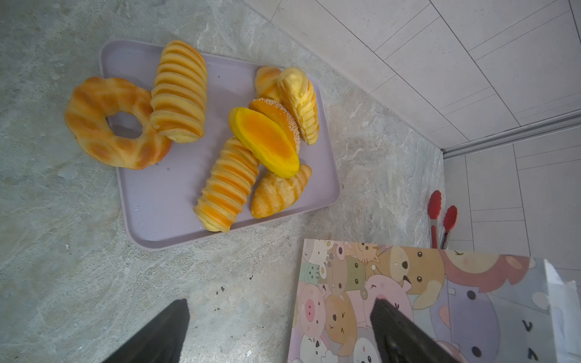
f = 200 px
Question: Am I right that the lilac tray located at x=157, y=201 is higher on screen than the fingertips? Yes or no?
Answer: Yes.

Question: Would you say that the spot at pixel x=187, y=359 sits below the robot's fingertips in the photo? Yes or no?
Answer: Yes.

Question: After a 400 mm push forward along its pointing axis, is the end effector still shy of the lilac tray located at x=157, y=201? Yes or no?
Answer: No

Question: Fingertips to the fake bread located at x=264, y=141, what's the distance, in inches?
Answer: That's about 8.9 in.

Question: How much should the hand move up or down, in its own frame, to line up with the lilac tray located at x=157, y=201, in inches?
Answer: Move the gripper 1.8 in down.

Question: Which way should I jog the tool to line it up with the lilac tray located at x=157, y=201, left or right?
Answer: For the lilac tray located at x=157, y=201, it's left.

